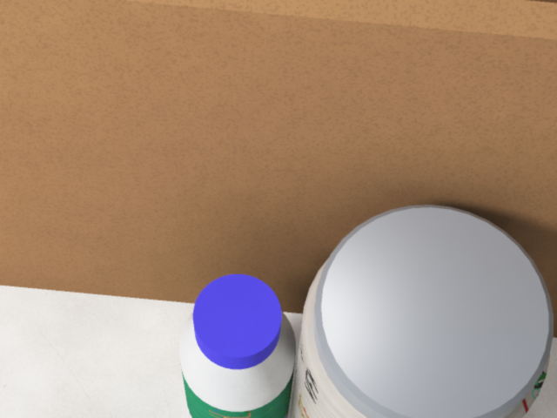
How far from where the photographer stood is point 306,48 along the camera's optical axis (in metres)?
0.318

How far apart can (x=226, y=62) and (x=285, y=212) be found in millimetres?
96

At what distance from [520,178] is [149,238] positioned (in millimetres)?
147

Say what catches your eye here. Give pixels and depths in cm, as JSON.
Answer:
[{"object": "bottle", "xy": [238, 352], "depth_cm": 38.4}]

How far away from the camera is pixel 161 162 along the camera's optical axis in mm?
387

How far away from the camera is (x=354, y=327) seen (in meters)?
0.364

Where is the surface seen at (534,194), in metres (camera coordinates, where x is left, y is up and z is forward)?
(-0.085, 0.005, 0.383)

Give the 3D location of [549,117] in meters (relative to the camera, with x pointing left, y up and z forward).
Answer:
(-0.080, 0.027, 0.339)

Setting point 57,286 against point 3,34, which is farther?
point 57,286

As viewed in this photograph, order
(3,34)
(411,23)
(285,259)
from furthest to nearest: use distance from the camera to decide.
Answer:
(285,259)
(3,34)
(411,23)

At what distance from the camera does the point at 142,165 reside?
1.278 feet

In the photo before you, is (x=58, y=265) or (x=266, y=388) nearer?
(x=266, y=388)

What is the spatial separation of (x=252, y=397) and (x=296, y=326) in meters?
0.095

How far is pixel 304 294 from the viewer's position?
0.482 meters

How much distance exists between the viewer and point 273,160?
0.378m

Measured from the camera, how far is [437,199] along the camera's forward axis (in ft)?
1.290

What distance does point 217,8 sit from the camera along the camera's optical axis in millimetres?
305
